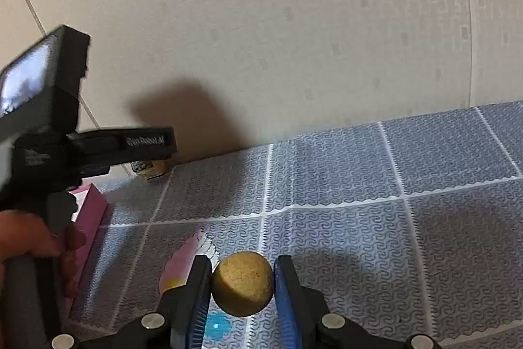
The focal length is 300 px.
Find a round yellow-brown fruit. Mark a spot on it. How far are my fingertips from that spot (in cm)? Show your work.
Where the fingertips would meet: at (244, 266), depth ≈ 12.9 cm
Round yellow-brown fruit: at (241, 284), depth ≈ 10.9 cm
Forward = object depth - fingertip depth = 10.9 - 12.9 = -2.0 cm
Right of the fingertips ≈ -0.1 cm
Down from the fingertips ≈ 0.2 cm
Total distance = sqrt(forward^2 + right^2 + down^2) = sqrt((-2.0)^2 + (-0.1)^2 + 0.2^2) = 2.0 cm
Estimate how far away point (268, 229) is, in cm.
21.1
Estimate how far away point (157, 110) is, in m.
0.28
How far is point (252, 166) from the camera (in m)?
0.27
